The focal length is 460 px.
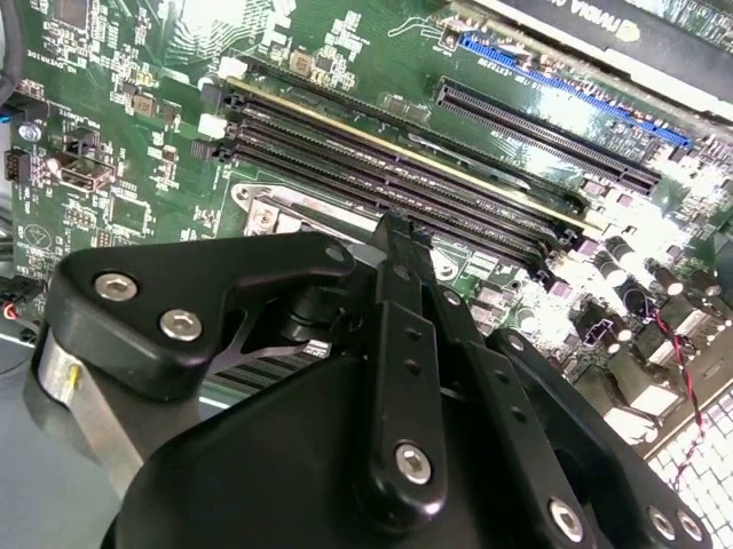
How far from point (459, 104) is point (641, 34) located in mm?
70

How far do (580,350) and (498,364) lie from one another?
0.489 ft

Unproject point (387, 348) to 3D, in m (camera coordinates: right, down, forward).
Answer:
(0.004, 0.014, 0.083)

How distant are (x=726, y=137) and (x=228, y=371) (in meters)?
0.22

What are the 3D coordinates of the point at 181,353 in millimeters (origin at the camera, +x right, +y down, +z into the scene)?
(-27, 12, 67)

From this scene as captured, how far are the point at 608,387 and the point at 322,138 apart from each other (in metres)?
0.17

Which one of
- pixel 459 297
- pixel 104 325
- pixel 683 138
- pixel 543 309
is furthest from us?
pixel 543 309

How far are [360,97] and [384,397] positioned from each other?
0.13 meters

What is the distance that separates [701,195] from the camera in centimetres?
17.8

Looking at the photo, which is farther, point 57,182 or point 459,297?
point 57,182

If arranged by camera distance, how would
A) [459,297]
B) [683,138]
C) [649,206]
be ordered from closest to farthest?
[459,297] → [683,138] → [649,206]

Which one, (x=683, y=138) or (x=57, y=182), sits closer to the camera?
(x=683, y=138)

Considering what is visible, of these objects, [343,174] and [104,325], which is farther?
[343,174]

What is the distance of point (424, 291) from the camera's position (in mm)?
124

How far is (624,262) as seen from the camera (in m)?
0.19

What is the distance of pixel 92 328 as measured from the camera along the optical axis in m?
0.07

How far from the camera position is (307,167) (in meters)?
0.18

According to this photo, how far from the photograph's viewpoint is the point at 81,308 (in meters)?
0.07

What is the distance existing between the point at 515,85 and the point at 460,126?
0.02m

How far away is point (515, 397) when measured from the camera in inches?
3.42

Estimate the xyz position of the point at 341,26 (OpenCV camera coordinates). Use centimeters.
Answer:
(-0.8, -8.5, 15.6)

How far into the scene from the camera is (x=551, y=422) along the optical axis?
0.10 metres

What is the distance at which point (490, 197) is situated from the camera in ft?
0.59
